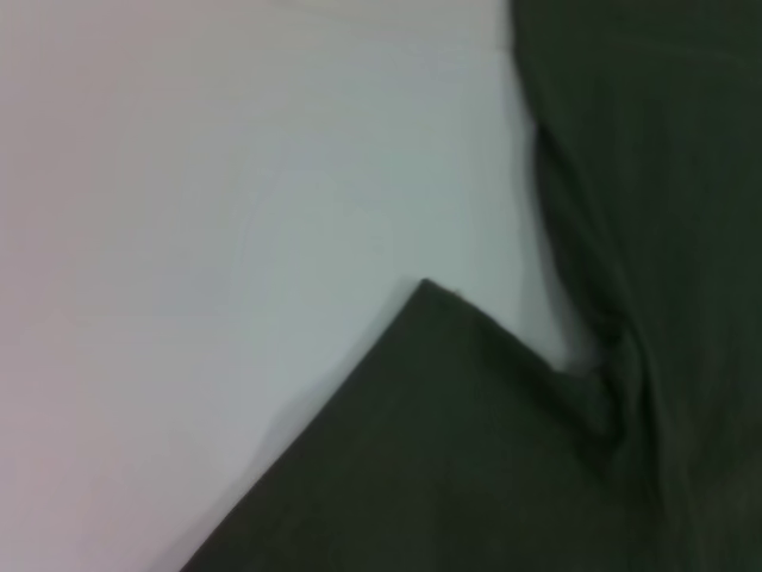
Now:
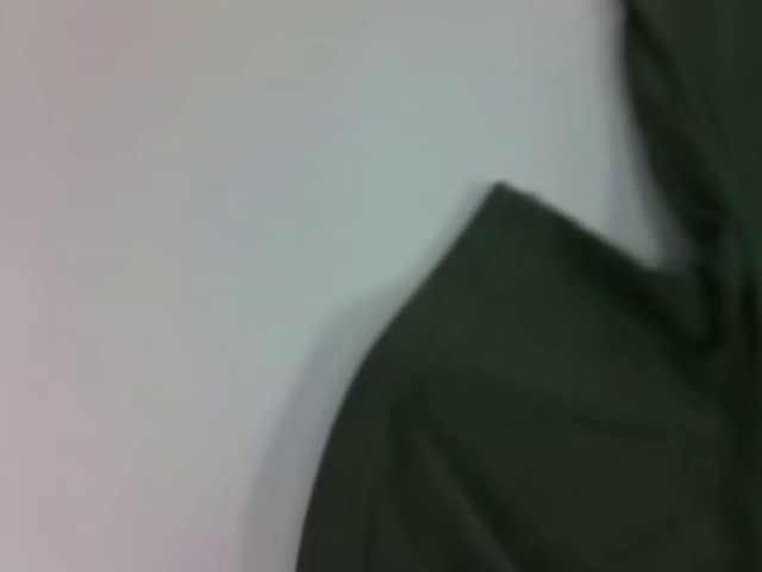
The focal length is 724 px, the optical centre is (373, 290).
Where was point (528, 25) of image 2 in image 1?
[452, 136]
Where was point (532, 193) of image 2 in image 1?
[454, 292]
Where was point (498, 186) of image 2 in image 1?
[424, 284]
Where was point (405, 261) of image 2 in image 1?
[335, 353]
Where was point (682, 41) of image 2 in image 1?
[588, 158]
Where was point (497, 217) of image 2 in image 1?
[421, 313]
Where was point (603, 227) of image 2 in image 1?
[516, 325]
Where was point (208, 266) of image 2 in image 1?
[144, 354]
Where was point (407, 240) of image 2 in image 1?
[338, 332]
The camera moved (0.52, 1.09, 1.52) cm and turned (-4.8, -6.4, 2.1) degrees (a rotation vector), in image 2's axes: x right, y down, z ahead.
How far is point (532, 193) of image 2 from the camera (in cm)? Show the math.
In image 1: (454, 292)
Lens distortion: small
Corrected for the turn = (454, 292) rotated by (4.8, 6.4, -2.1) degrees = (537, 226)
Parallax in y = 226 - 193 = 33 px
Pixels from centre = 226 - 290 = -64 px
Depth = (focal length * move down - pixels from centre * move ahead) / parallax = (724 * 1.09 - (-64) * 1.52) / 33 = (789.16 - (-97.28)) / 33 = 886.44 / 33 = 26.9 cm
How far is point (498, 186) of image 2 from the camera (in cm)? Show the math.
In image 1: (424, 284)
Lens distortion: small
Corrected for the turn = (424, 284) rotated by (4.8, 6.4, -2.1) degrees = (505, 219)
Parallax in y = 219 - 186 = 33 px
Pixels from centre = 219 - 290 = -71 px
Depth = (focal length * move down - pixels from centre * move ahead) / parallax = (724 * 1.09 - (-71) * 1.52) / 33 = (789.16 - (-107.92)) / 33 = 897.08 / 33 = 27.2 cm
